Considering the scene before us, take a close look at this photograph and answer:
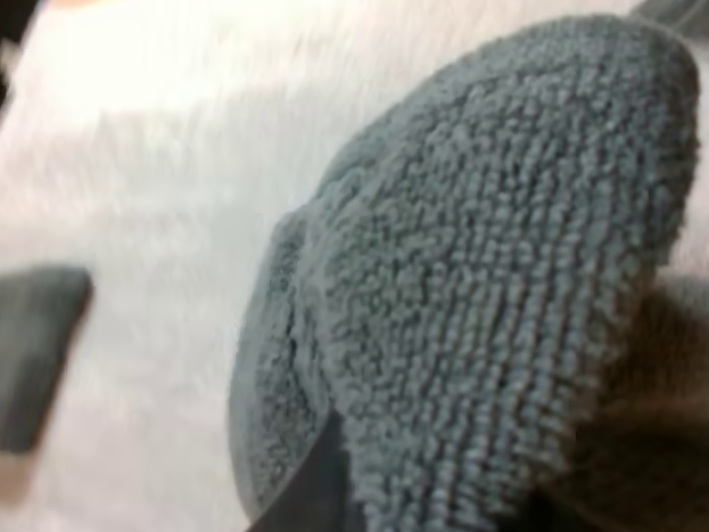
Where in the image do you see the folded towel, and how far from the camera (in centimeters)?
(38,351), 50.0 centimeters

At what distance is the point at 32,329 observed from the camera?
50.9 cm

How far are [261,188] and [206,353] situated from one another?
12.5 centimetres

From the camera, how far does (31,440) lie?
49.6 cm

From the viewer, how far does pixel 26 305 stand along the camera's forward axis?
0.525 m

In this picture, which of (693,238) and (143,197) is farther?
(143,197)

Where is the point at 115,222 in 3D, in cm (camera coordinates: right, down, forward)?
(-19.1, -3.5, 56.3)

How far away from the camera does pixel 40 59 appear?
2.370ft

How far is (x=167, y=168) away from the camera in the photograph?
56.0 centimetres

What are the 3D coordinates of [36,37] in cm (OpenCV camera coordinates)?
(-33.5, -24.1, 74.6)

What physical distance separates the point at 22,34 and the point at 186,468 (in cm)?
57.5

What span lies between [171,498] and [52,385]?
0.144 meters

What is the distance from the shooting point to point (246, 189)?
509 mm

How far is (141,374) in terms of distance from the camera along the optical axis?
0.483 metres

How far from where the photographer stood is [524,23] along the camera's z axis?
0.451 metres

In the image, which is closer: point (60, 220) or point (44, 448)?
point (44, 448)

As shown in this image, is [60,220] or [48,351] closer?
[48,351]
